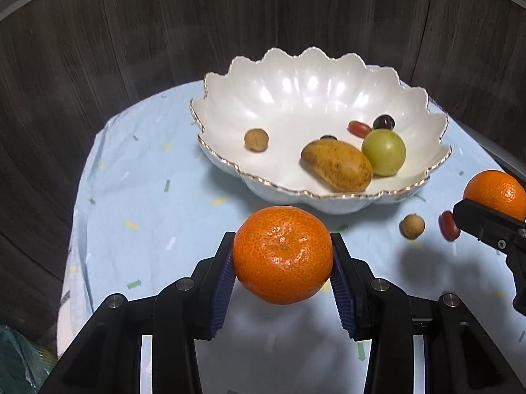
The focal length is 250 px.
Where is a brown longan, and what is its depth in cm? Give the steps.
Location: (255, 140)
Opposite edges: (244, 140), (268, 140)
Span in pixels = 268 - 244 = 24 px
Physical span: about 2.6 cm
Distance = focal length * physical span / span in pixels = 250 * 2.6 / 24 = 27.1 cm
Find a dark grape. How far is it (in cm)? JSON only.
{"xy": [384, 121], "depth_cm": 28.2}
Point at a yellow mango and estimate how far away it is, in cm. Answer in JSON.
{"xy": [337, 166], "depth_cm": 21.6}
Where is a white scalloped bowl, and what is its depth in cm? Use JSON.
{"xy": [306, 91], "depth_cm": 34.9}
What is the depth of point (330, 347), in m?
0.145
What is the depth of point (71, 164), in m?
0.337
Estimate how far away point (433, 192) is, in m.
0.244
